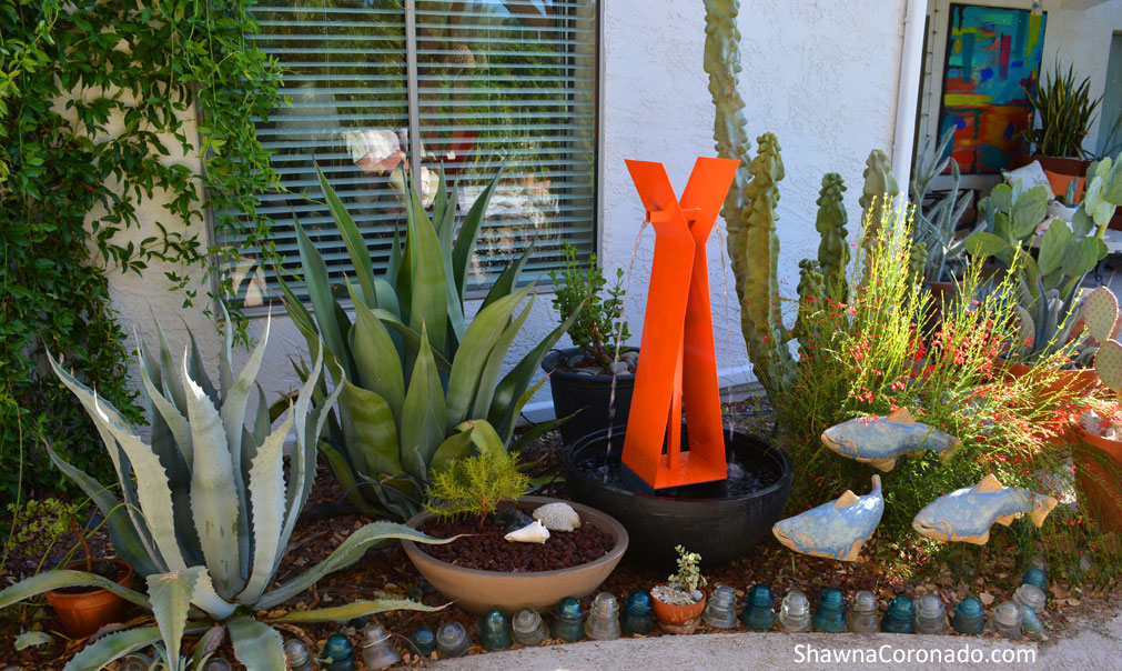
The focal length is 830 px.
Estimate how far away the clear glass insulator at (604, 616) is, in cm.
218.8
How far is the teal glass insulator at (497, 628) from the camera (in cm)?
212.7
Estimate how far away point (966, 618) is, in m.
2.27
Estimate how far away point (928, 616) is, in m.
2.27
